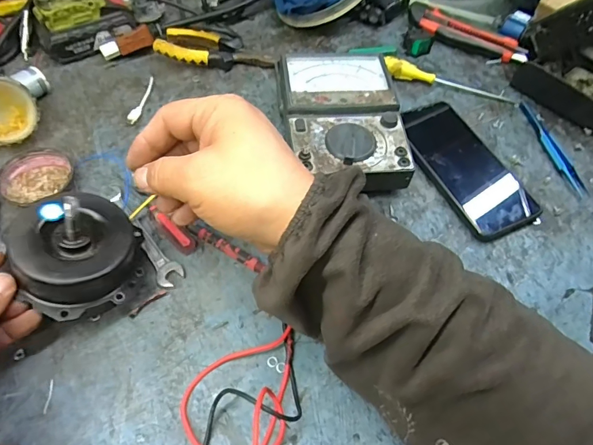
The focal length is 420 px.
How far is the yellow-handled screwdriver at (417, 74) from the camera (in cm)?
49.7
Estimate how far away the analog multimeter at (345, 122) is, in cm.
42.7
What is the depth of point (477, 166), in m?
0.416
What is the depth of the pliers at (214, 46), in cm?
49.7
